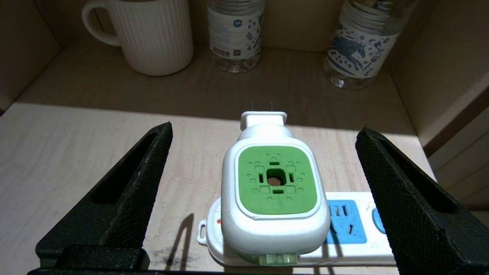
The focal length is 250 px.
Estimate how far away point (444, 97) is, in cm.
25.1
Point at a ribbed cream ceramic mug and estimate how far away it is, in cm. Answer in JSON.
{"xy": [151, 22], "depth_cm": 27.8}
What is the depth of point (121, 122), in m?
0.282
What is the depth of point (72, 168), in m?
0.244
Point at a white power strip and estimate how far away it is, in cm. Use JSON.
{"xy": [372, 252], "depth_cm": 18.0}
